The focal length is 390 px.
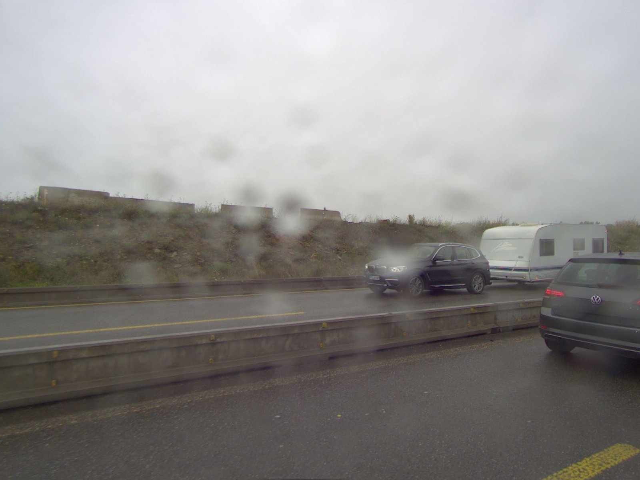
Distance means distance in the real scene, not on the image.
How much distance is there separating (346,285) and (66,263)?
10.4 metres

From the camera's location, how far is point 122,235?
17.1 m

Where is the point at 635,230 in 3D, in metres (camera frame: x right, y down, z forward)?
(40.13, -1.16, 51.65)

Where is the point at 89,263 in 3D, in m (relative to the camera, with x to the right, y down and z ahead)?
(-8.94, 0.88, 14.95)

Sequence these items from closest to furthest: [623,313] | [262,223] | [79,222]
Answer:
1. [623,313]
2. [79,222]
3. [262,223]

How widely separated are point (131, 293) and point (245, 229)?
10.6 metres

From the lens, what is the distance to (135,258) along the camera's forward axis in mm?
16331

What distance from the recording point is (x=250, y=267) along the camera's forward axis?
688 inches

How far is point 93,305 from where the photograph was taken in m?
9.77

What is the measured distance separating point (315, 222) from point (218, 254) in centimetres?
873

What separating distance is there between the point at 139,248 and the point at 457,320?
14473mm

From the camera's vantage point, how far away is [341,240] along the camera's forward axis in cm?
2574

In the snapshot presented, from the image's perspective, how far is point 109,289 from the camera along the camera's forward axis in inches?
410

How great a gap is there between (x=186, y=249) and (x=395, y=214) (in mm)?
18068

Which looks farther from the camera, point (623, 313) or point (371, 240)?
point (371, 240)

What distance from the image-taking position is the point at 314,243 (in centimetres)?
2304

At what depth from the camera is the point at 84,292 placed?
10.1 metres

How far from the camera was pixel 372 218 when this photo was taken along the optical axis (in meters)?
30.6

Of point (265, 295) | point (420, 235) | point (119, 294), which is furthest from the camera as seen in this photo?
point (420, 235)

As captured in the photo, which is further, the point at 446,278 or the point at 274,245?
the point at 274,245

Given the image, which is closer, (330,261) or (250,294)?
(250,294)

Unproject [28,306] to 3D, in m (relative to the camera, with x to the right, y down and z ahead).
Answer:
(-6.85, 1.49, 9.00)

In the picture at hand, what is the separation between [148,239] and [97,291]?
24.9 ft
